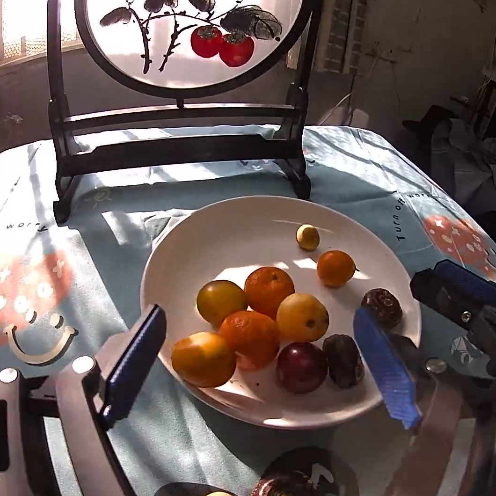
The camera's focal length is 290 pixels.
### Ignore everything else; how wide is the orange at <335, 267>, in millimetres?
36

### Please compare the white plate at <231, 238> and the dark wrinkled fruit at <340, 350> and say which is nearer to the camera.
dark wrinkled fruit

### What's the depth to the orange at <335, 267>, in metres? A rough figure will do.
0.27

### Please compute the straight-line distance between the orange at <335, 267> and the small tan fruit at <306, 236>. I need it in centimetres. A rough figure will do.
6

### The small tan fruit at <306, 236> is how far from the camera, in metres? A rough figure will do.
0.31

